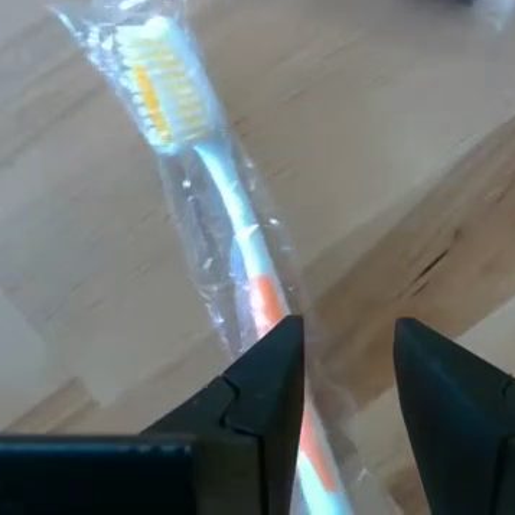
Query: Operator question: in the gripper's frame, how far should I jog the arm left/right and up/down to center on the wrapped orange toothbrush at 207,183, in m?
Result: left: 0.035 metres, up: 0.033 metres
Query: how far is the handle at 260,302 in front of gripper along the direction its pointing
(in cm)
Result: 1.8 centimetres
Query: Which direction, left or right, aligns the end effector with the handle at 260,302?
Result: left
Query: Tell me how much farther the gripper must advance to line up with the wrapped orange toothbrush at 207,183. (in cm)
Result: 2.4 centimetres
